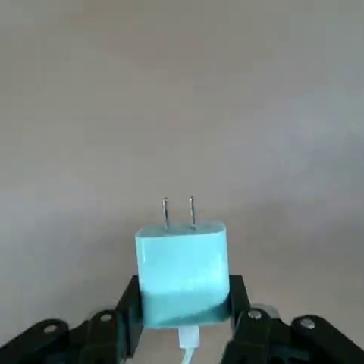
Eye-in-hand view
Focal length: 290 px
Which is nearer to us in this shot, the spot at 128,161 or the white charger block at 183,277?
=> the white charger block at 183,277
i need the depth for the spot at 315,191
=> about 22.4 cm
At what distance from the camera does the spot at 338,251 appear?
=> about 22.1 cm
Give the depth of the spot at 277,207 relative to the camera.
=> about 22.7 cm
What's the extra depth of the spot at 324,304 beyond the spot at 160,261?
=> about 9.4 cm
